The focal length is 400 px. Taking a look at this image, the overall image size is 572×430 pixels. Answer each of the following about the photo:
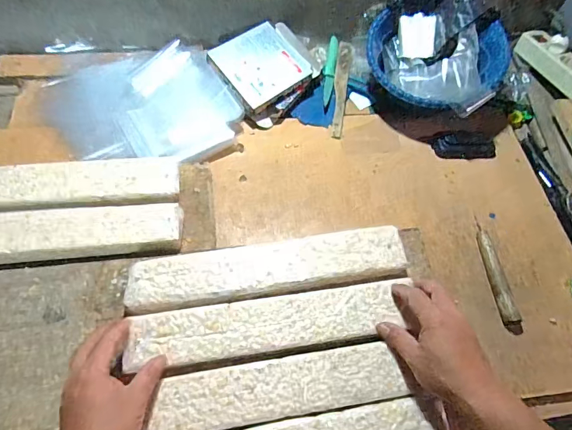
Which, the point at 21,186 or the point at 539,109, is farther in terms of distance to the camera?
the point at 539,109

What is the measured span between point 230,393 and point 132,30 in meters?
0.692

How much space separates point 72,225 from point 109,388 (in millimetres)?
251

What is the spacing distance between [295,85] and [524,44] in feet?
1.619

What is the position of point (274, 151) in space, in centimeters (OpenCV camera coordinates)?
(-2.0, -11.4, 72.0)

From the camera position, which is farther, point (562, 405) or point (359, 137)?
point (359, 137)

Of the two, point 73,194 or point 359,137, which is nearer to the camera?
point 73,194

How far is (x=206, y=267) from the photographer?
52.8 centimetres

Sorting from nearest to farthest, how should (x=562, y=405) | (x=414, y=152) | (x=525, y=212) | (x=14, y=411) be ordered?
1. (x=14, y=411)
2. (x=562, y=405)
3. (x=525, y=212)
4. (x=414, y=152)

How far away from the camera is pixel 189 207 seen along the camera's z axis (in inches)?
24.36

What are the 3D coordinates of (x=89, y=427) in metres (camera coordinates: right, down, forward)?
(-0.176, 0.191, 0.362)

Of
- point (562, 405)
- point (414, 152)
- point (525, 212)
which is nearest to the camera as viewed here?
point (562, 405)

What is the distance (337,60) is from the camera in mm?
795

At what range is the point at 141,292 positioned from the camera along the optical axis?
1.661 feet

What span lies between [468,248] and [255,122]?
0.416 meters

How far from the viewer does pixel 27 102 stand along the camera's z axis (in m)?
0.739

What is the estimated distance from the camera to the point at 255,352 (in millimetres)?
478

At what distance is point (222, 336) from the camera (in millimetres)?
481

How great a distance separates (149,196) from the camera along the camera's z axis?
23.84 inches

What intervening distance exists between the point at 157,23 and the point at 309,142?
37.7 centimetres

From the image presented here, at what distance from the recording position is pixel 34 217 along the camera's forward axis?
55.7 centimetres

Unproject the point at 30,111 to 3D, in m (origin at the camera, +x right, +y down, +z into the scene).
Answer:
(-0.461, -0.187, 0.729)

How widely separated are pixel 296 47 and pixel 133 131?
0.334m
